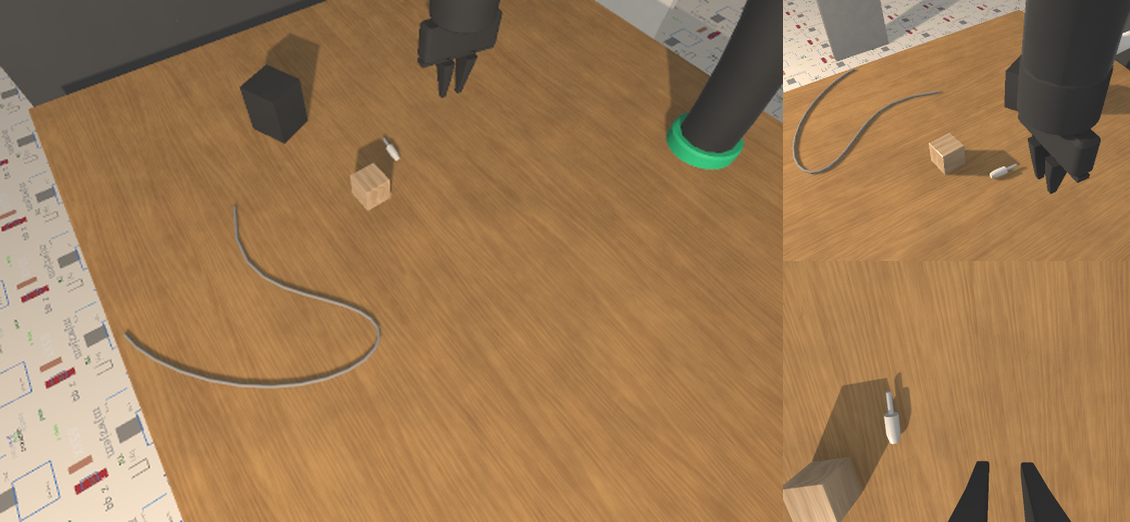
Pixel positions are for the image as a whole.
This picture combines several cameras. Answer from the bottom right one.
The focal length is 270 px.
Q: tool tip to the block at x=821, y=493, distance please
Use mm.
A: 139 mm
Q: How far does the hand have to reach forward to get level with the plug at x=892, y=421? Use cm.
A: 5.7 cm
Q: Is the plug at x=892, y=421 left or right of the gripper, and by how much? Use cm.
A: left 8.1 cm
